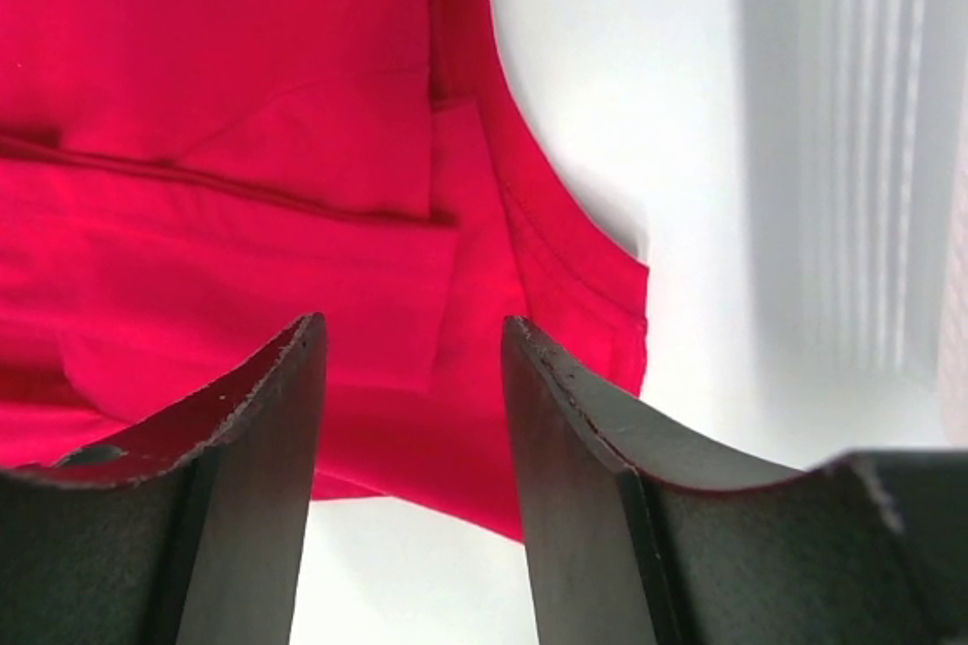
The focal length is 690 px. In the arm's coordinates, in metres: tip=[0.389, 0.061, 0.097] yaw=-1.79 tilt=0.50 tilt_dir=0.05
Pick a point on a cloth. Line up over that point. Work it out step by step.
Cloth: pixel (218, 114)
Going straight down, the gripper lands at: (449, 210)
Offset right in the image ≈ -0.072 m
Offset up in the image ≈ 0.030 m
Image right, in the arm's axes = (cos(yaw), sin(yaw)) = (cos(-1.79), sin(-1.79)) = (-0.217, -0.976)
Image up, in the arm's axes = (-sin(yaw), cos(yaw)) = (0.976, -0.217)
Move = offset right × image right + offset up × image up = -0.072 × (-0.217, -0.976) + 0.030 × (0.976, -0.217) = (0.045, 0.064) m
New position = tip + move = (0.389, 0.061) + (0.045, 0.064) = (0.434, 0.125) m
Distance to move = √(0.045² + 0.064²) = 0.078 m
Lined up before the move (within 0.02 m)? 0.078 ≥ 0.02, so no
